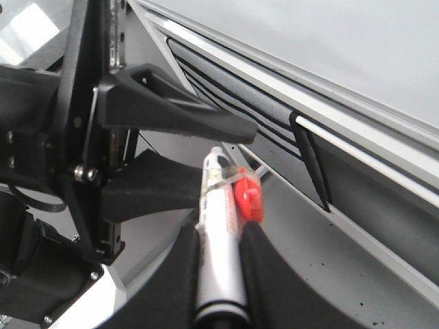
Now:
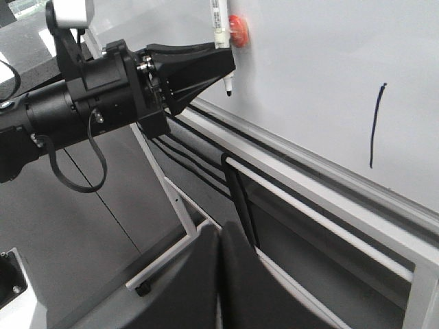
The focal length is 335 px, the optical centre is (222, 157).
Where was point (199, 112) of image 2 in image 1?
[262, 66]
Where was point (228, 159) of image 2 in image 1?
[298, 118]
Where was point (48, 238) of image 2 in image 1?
hidden
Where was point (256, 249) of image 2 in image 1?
[329, 205]
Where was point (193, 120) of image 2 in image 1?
[251, 75]
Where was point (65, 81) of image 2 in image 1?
moved
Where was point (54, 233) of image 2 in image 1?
hidden
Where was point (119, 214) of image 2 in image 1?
hidden
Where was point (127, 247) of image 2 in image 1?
hidden
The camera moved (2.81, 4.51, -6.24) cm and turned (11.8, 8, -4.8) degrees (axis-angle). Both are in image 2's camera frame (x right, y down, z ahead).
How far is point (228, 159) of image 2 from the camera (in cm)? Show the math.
In image 1: (298, 118)
Lens distortion: small
With the camera's turn undone = (298, 118) rotated by (-11.8, -8, 4.8) degrees = (250, 192)
Shift in y = 192 - 159 = 33 px
Pixels from centre = 192 - 157 = 35 px
Depth = (focal length * move down - pixels from centre * move ahead) / shift = (335 * 4.51 - 35 * (-6.24)) / 33 = (1510.85 - (-218.4)) / 33 = 1729.25 / 33 = 52.4 cm
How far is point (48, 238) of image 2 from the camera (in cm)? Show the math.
In image 1: hidden, so can't triangulate
Estimated depth ~ 95.2 cm
